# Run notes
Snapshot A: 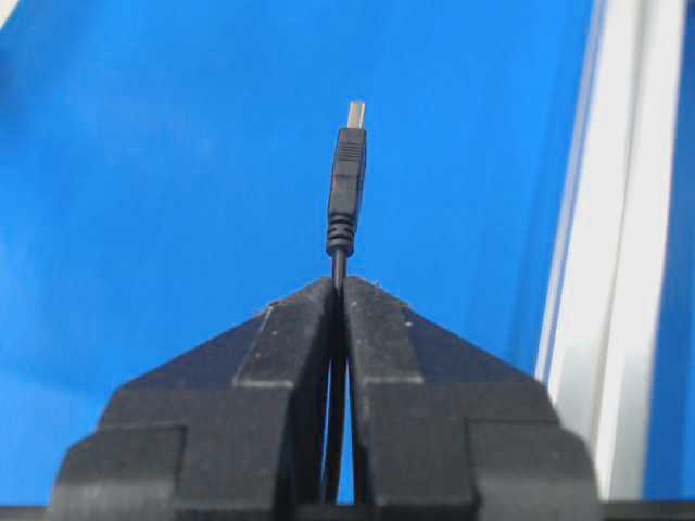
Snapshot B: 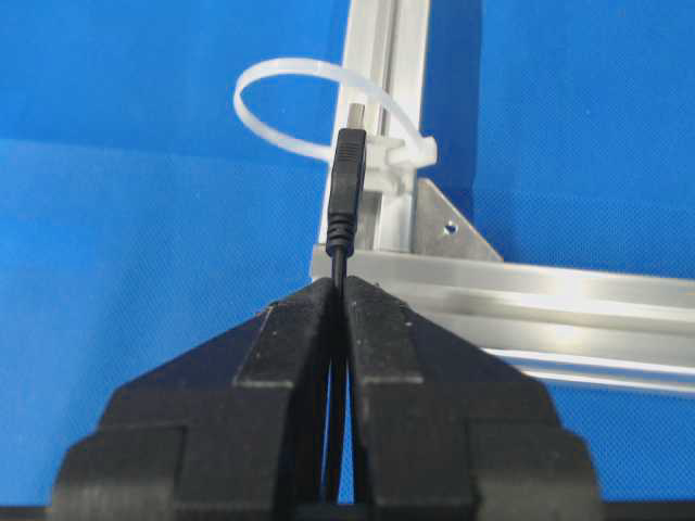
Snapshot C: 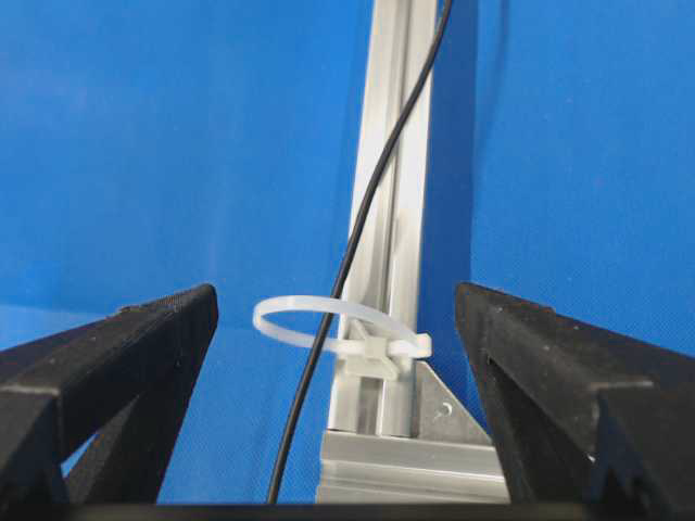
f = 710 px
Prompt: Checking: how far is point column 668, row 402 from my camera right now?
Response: Somewhere near 8.0 centimetres.

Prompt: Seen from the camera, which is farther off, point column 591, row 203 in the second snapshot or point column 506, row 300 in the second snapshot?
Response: Point column 591, row 203 in the second snapshot is further.

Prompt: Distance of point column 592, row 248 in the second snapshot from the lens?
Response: 25.1 centimetres or so.

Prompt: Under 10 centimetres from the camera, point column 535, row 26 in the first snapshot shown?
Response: No.

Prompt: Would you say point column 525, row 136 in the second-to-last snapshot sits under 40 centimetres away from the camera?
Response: Yes.

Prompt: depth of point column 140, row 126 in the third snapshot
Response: It's about 34.2 centimetres away.

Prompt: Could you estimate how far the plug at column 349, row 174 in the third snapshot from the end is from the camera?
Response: About 16.9 centimetres from the camera.

